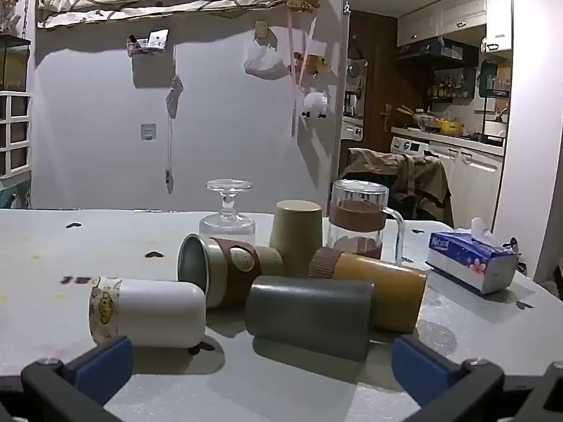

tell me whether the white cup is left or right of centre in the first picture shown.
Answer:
left
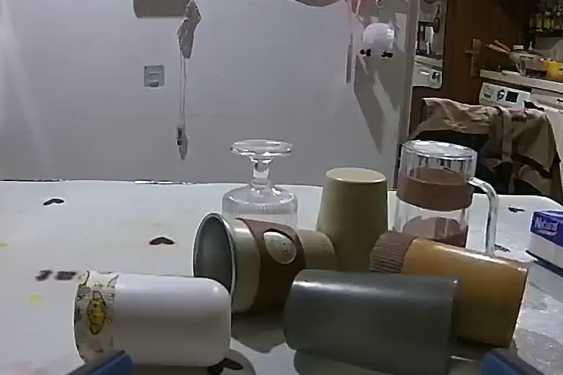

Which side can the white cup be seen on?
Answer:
left
